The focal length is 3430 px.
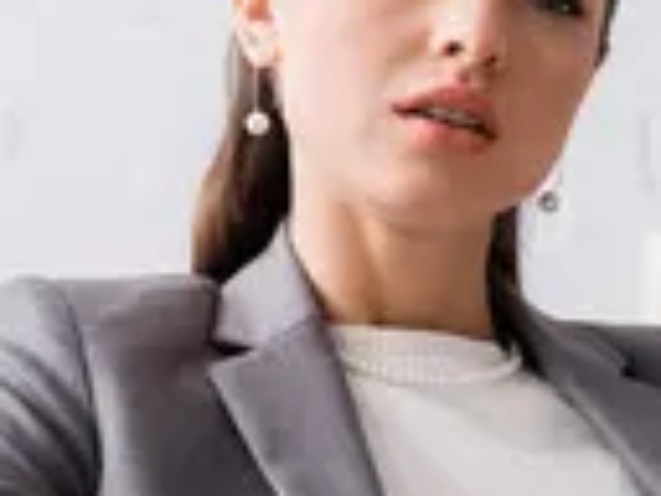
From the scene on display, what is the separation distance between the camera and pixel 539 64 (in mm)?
1304

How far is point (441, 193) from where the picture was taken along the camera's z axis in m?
1.29

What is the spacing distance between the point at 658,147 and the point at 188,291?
168 cm

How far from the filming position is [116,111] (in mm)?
3125

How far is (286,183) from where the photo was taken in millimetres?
1414

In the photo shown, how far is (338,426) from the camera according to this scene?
124 cm

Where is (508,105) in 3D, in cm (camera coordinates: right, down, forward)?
(7, -5, 130)

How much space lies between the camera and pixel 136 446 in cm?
120

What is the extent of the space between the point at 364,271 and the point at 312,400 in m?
0.11

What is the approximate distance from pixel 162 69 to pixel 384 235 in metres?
1.80

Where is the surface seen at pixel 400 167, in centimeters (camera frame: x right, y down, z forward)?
(3, -3, 129)

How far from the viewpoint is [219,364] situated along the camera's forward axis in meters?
1.26

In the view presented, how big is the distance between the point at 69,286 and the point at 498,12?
19 cm

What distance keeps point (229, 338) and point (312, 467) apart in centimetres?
9

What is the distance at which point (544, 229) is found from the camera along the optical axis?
294 centimetres

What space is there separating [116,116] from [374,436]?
1855 mm

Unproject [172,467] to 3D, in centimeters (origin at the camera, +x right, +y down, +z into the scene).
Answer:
(-5, 8, 120)

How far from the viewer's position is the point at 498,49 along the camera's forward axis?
1288 mm
